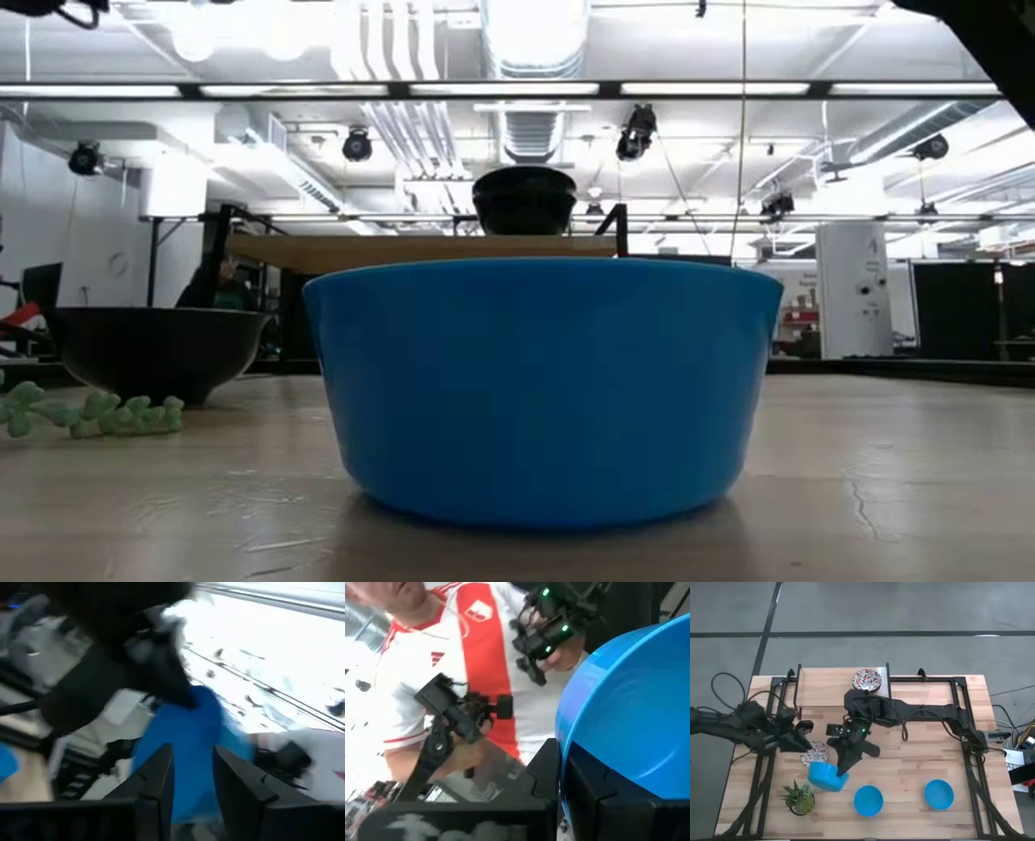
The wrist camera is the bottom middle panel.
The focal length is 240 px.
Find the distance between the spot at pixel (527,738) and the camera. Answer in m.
Depth: 0.734 m.
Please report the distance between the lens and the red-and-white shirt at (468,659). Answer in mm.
Estimated at 667 mm.
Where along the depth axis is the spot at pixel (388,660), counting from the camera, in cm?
It's roughly 66.0 cm from the lens.
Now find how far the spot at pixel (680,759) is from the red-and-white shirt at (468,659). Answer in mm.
~596 mm
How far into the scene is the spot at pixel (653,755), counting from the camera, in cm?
Maybe 15.3 cm.
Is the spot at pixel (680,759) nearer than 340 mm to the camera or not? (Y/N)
Y.
